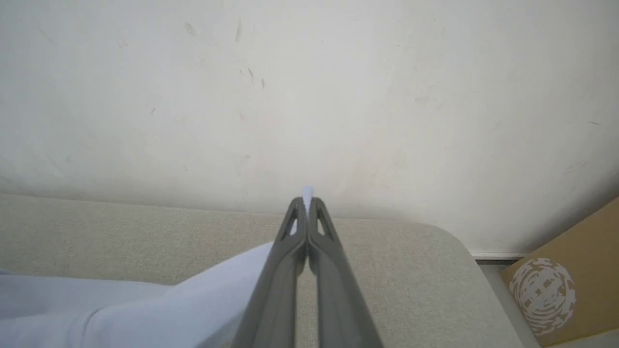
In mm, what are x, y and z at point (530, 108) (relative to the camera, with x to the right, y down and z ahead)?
(400, -116, 412)

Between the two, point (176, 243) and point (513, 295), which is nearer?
point (176, 243)

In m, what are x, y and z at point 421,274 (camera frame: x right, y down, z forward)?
(0.191, 0.171, 0.396)

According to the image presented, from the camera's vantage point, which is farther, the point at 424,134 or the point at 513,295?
the point at 513,295

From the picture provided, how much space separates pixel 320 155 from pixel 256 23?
0.803 feet

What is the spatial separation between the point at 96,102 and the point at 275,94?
0.939 feet

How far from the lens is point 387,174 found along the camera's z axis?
1.676 ft

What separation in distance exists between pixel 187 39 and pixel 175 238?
0.29 m

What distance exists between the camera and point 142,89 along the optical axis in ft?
1.18

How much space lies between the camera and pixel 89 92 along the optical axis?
357mm

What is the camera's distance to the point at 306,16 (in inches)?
11.93

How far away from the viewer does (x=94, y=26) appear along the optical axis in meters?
0.30

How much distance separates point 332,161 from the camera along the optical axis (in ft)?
1.57

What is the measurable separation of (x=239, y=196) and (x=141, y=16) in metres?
0.36

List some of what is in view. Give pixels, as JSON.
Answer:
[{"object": "cardboard box", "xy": [556, 285]}]

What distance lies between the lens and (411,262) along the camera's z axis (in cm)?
41.4

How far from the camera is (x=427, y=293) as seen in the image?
1.215 ft

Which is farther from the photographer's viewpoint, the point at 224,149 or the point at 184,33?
the point at 224,149
